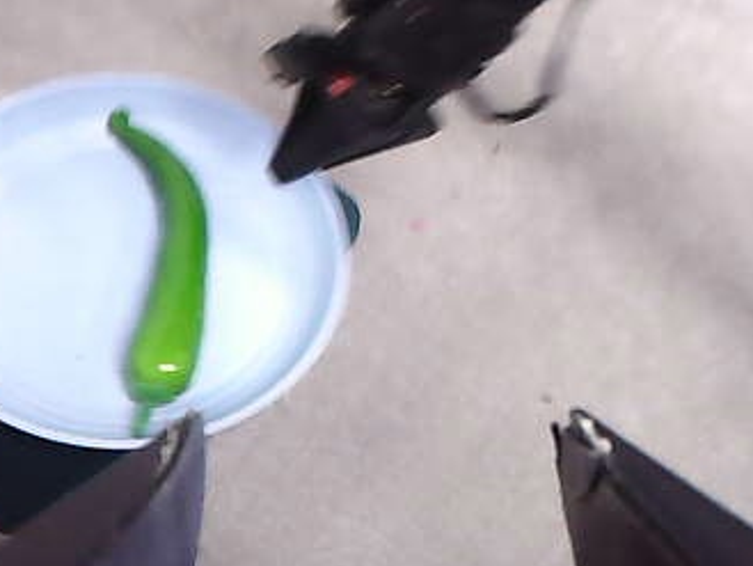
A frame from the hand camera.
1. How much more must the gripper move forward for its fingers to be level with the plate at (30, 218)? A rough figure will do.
about 15 in
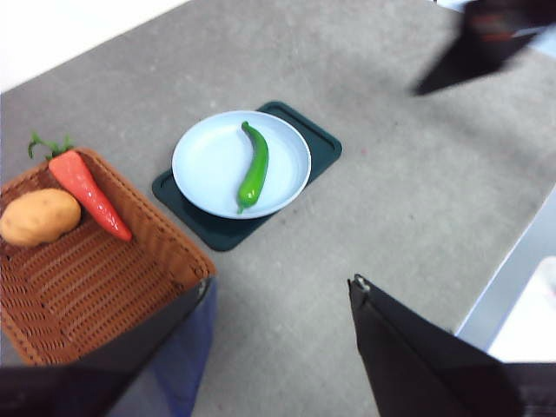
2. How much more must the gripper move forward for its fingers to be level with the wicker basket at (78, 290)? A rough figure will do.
about 12 in
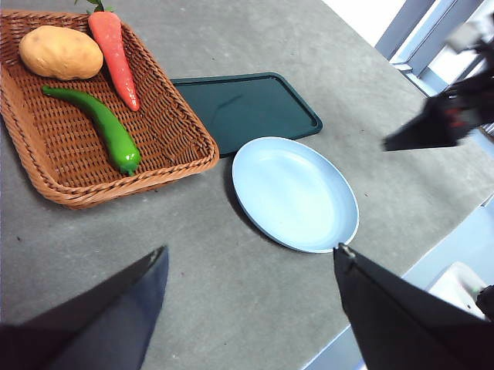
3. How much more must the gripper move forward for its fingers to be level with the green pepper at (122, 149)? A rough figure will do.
about 10 in
